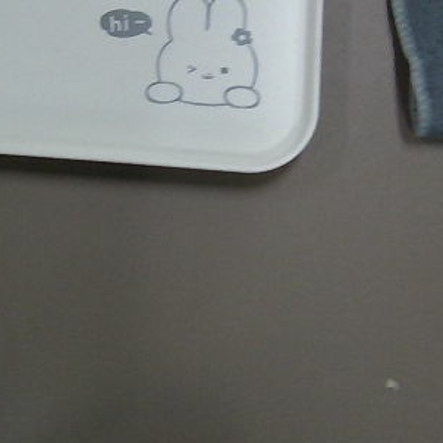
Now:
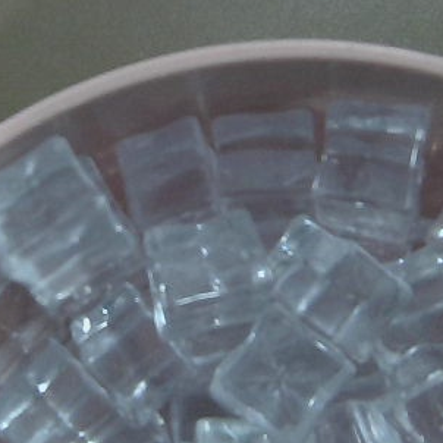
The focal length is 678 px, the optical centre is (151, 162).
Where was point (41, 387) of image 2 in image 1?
out of view
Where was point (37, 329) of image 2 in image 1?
out of view
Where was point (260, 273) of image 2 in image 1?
out of view
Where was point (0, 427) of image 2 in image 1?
out of view
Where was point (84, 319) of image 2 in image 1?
out of view
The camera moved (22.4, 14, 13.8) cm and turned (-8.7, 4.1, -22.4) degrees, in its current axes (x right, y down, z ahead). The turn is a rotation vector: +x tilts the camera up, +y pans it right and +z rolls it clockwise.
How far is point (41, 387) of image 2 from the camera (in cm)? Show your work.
In image 1: out of view, so can't triangulate
Estimated depth ≈ 16.1 cm
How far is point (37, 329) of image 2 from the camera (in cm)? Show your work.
In image 1: out of view, so can't triangulate
Estimated depth ≈ 16.4 cm
